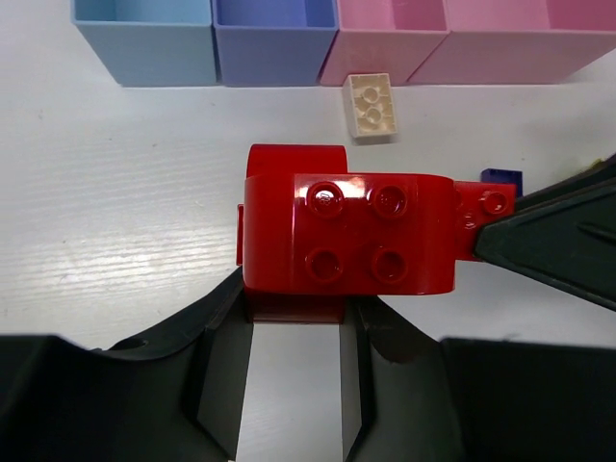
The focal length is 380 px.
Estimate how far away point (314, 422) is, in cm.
27.3
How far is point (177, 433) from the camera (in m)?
0.069
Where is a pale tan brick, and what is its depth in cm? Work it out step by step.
Location: (371, 105)
Edges: (365, 74), (373, 139)
Size in the image = √((373 - 365)² + (139 - 74)²) = 65 px
Physical size ≈ 5.0 cm
Depth = focal length × physical size / size in the image = 380 × 5.0 / 65 = 29.2 cm
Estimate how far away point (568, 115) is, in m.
0.336
